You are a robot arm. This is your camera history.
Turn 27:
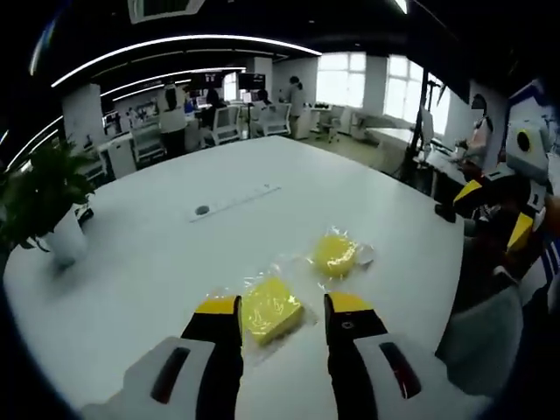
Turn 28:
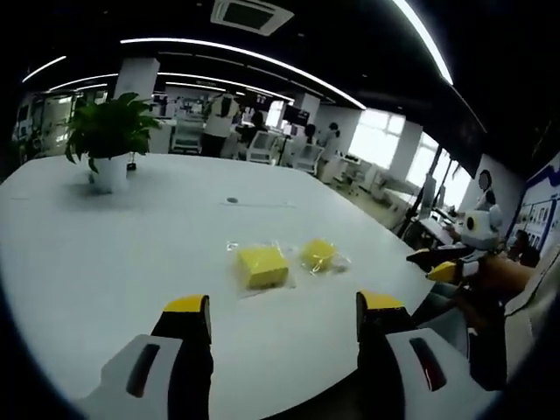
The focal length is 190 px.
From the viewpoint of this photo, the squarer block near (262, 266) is 1.1 ft away.
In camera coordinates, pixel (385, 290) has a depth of 1.4 ft.
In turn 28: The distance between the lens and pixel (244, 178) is 2.9 ft.
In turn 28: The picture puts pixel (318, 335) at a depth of 0.9 ft.
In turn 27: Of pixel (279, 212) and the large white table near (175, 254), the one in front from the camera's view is the large white table near (175, 254).
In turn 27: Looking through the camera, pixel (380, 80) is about 11.0 ft away.
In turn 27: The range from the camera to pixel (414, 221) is 1.5 ft.
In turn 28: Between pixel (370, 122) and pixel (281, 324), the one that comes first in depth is pixel (281, 324).
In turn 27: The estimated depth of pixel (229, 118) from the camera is 8.1 ft.
